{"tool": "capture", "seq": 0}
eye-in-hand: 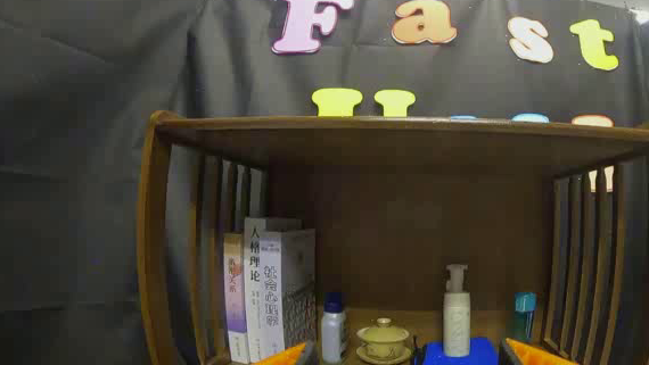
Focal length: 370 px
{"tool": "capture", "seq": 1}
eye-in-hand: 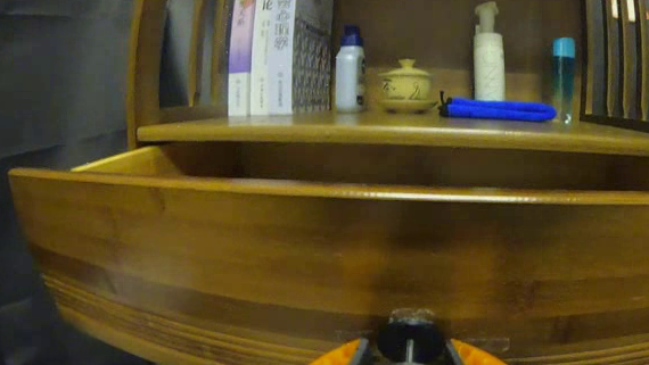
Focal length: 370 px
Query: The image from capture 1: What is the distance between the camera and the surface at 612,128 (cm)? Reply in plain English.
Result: The distance between the lens and the surface at 612,128 is 34.3 cm.
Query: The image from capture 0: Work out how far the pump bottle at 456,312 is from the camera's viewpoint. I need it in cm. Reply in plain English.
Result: The pump bottle at 456,312 lies at roughly 52.3 cm from the camera.
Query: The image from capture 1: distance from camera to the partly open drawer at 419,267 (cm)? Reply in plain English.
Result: The camera sees the partly open drawer at 419,267 at a depth of 13.5 cm.
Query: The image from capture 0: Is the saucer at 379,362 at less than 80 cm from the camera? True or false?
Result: true
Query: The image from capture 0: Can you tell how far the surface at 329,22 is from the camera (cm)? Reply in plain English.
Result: The surface at 329,22 is at a depth of 120.6 cm.
